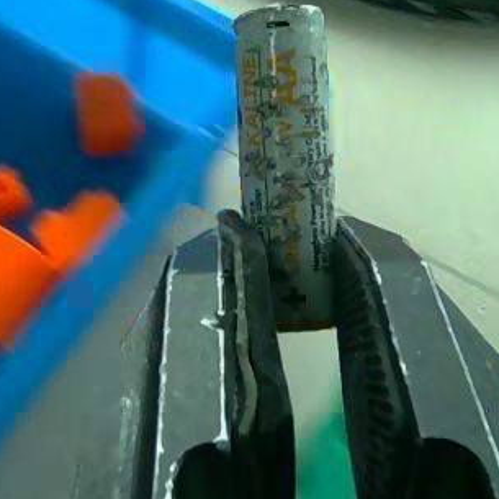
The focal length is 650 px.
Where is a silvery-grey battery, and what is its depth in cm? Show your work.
Location: (283, 74)
Endpoints: (280, 5), (292, 327)
Span in the image = sqrt((292 - 280)^2 + (327 - 5)^2) = 322 px
Physical span ≈ 4.7 cm
Depth = focal length * physical span / span in the image = 650 * 4.7 / 322 = 9.5 cm
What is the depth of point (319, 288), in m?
0.091
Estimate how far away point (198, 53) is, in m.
0.224
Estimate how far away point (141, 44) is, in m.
0.238
